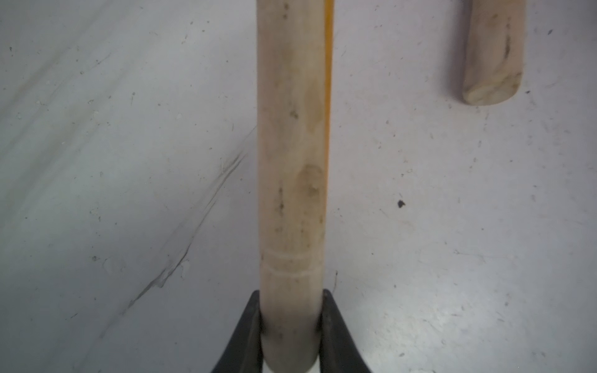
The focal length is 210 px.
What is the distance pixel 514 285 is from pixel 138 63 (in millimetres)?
277

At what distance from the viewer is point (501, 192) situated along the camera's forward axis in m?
0.118

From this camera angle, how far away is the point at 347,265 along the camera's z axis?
123 mm

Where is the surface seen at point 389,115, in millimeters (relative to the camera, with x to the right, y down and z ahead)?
(60, -40, 131)

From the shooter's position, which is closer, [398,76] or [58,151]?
[398,76]

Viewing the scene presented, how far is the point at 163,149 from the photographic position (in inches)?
5.83

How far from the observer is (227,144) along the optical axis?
14.3 cm

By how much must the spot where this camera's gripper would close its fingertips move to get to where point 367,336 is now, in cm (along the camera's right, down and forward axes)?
(4.1, 2.9, 2.1)

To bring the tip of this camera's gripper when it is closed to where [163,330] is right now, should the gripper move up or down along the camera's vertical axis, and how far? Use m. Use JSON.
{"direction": "down", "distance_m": 0.036}

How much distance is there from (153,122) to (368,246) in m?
0.166

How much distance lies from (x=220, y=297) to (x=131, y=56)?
0.595ft

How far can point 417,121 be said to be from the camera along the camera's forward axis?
0.421ft

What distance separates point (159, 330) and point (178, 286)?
27 mm

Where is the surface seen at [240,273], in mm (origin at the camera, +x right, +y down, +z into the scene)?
(-33, 52, 130)

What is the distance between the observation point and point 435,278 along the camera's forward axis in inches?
4.56

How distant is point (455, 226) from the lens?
0.118 meters

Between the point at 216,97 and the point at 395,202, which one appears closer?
the point at 395,202

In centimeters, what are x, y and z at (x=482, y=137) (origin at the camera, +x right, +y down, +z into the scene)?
(11.1, -2.5, 12.3)

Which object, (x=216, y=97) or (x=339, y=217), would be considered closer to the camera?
(x=339, y=217)

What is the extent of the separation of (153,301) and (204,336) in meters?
0.040

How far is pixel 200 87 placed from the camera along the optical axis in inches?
5.95

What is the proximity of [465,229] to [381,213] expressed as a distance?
0.150ft

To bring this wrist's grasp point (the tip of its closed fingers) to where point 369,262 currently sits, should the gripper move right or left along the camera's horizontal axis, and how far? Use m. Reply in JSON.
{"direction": "right", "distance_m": 0.044}

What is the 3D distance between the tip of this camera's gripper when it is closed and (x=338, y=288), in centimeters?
3.7

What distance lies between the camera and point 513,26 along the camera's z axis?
0.350 feet
